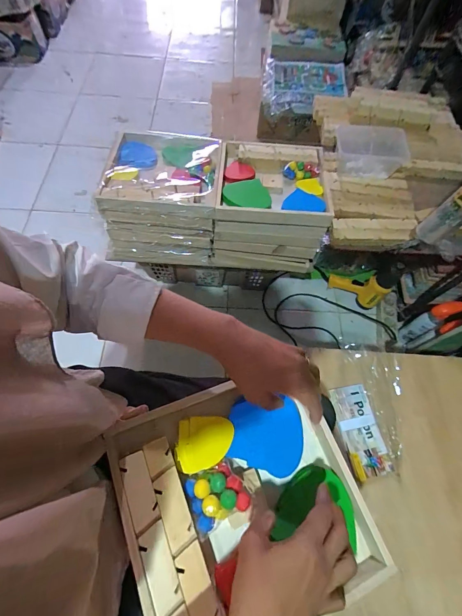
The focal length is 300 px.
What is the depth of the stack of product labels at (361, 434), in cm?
60.6
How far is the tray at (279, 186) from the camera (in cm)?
74.6
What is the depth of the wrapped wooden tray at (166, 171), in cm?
75.1
